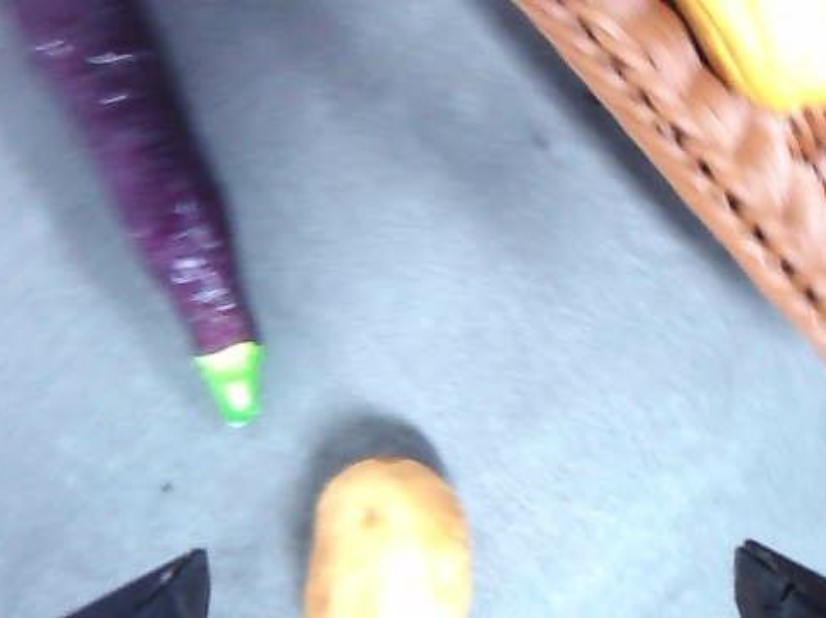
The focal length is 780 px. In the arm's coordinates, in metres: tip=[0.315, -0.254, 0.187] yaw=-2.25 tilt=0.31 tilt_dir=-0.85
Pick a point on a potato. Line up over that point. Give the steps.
Potato: pixel (390, 579)
Where the gripper would land: (451, 456)
Offset right in the picture ≈ -0.022 m
Offset up in the picture ≈ -0.035 m
Picture right, in the arm's axes = (cos(yaw), sin(yaw)) = (cos(-2.25), sin(-2.25)) = (-0.628, -0.778)
Picture up, in the arm's axes = (-sin(yaw), cos(yaw)) = (0.778, -0.628)
Move = offset right × picture right + offset up × picture up = -0.022 × (-0.628, -0.778) + (-0.035) × (0.778, -0.628) = (-0.013, 0.039) m
Goal = tip + move = (0.315, -0.254) + (-0.013, 0.039) = (0.302, -0.215) m
Distance to move = √((-0.013)² + 0.039²) = 0.041 m
Lined up to begin with (within 0.02 m)? 0.041 ≥ 0.02, so no
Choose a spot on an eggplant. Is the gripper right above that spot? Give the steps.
Eggplant: pixel (97, 50)
Where the gripper would land: (451, 456)
Offset right in the picture ≈ -0.114 m
Offset up in the picture ≈ 0.140 m
Picture right, in the arm's axes = (cos(yaw), sin(yaw)) = (cos(-2.25), sin(-2.25)) = (-0.628, -0.778)
Picture up, in the arm's axes = (-sin(yaw), cos(yaw)) = (0.778, -0.628)
Move = offset right × picture right + offset up × picture up = -0.114 × (-0.628, -0.778) + 0.140 × (0.778, -0.628) = (0.181, 0.001) m
Goal = tip + move = (0.315, -0.254) + (0.181, 0.001) = (0.496, -0.253) m
Distance to move = √(0.181² + 0.001²) = 0.181 m
Lined up (within 0.02 m)? 0.181 ≥ 0.02, so no
